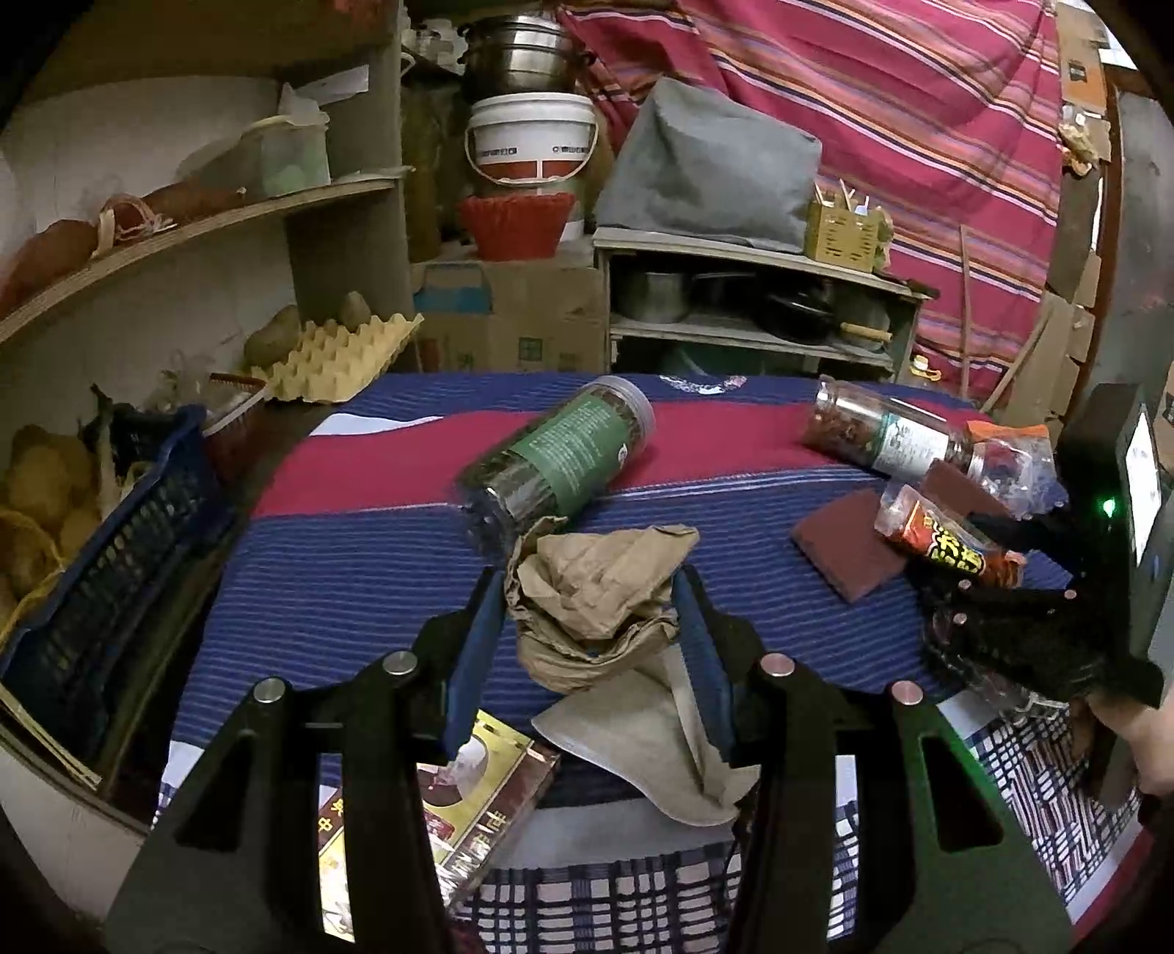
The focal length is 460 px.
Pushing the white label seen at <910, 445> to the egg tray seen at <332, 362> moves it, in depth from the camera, farther
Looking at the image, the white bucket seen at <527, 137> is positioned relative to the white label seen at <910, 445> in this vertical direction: up.
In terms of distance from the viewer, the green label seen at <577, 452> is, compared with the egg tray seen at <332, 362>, closer.
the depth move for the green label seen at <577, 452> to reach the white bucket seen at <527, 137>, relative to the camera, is farther
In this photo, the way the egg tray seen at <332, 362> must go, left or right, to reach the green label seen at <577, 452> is right.
